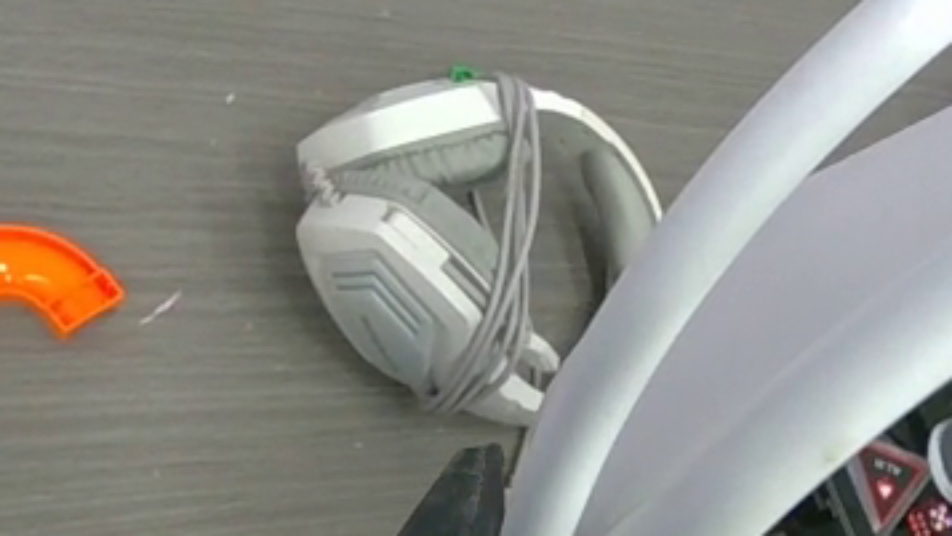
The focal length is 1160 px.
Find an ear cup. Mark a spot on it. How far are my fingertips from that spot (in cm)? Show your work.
Where the fingertips would meet: pixel (529, 484), depth ~ 14.9 cm
Ear cup: pixel (404, 190), depth ~ 51.1 cm
Forward = object depth - fingertip depth = 51.1 - 14.9 = 36.2 cm
Right of the fingertips ~ -6.2 cm
Down from the fingertips ~ -8.7 cm
Straight-line distance = sqrt(forward**2 + right**2 + down**2) = sqrt(36.2**2 + (-6.2)**2 + (-8.7)**2) = 37.7 cm
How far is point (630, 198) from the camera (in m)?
0.633
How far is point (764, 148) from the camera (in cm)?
8.5
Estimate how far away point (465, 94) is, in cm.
55.0
